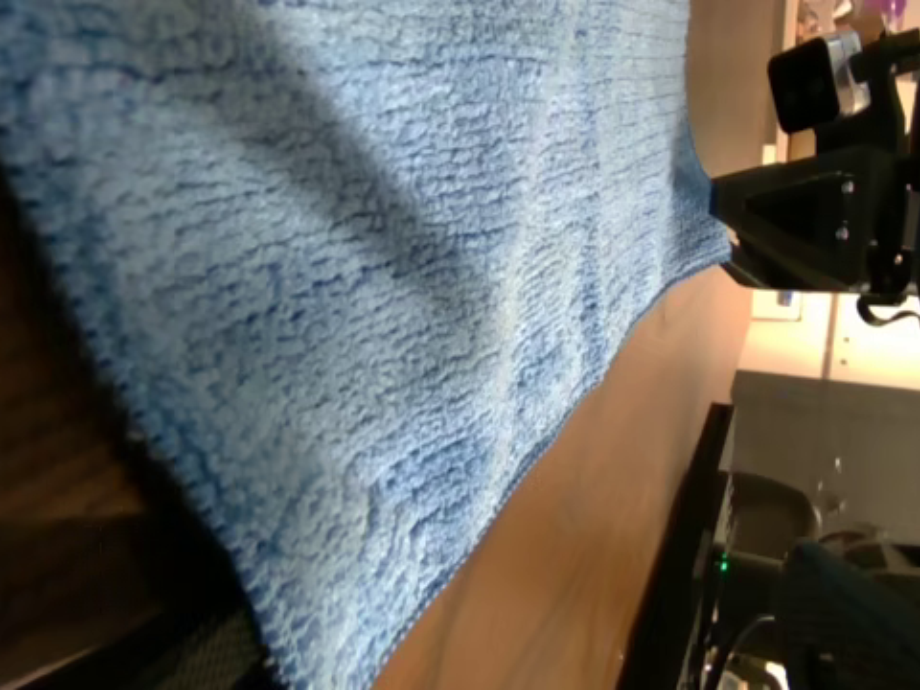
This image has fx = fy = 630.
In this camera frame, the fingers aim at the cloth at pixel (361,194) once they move up.
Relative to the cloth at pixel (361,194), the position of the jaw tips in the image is lower.
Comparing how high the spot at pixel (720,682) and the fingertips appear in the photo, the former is lower.
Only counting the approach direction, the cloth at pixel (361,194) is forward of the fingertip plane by 2.4 centimetres.
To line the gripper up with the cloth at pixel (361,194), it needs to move 2.7 centimetres to the left.
